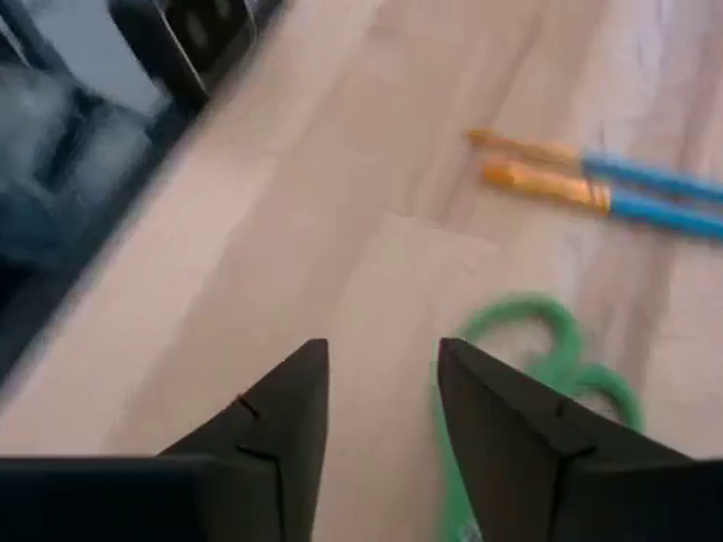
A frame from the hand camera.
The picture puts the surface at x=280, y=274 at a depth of seven inches.
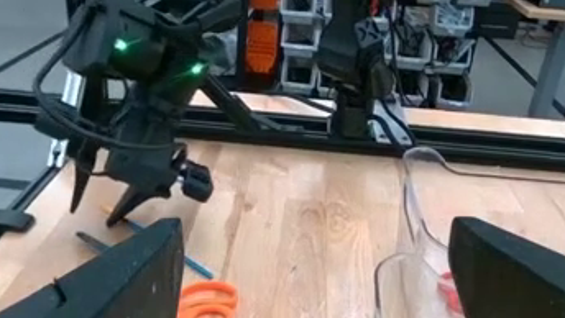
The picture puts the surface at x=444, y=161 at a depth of twenty-nine inches.
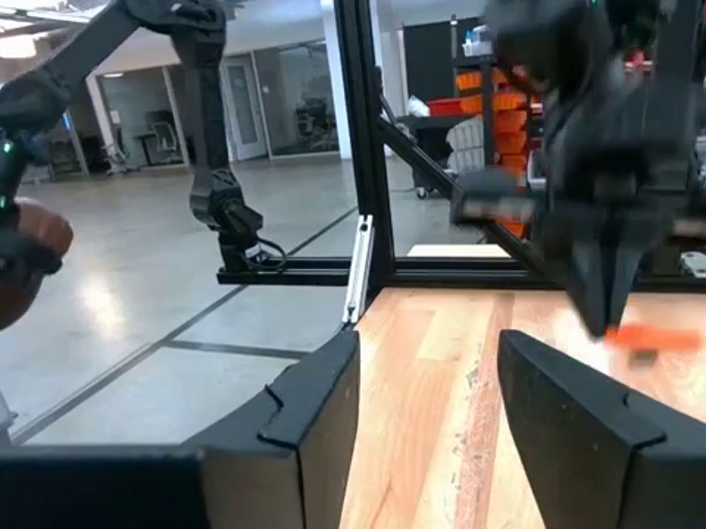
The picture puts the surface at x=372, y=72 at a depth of twenty-three inches.
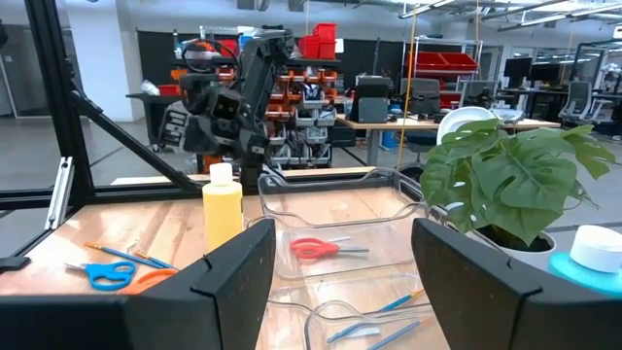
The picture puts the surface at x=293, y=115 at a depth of ninety inches.
